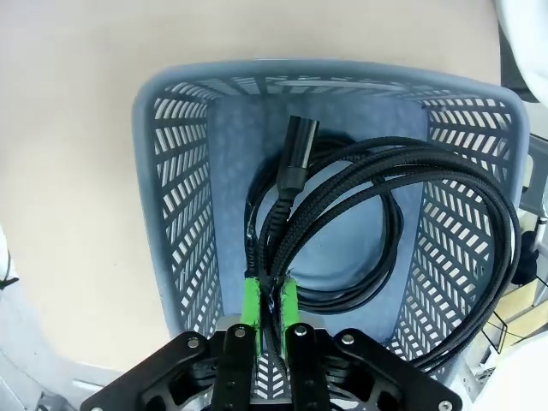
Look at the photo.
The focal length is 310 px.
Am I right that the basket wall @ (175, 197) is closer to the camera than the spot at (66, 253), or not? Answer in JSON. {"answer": true}
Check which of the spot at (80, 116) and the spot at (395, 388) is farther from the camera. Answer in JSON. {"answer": "spot at (80, 116)"}
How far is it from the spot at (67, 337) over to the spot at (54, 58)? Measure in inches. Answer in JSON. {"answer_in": 14.7}
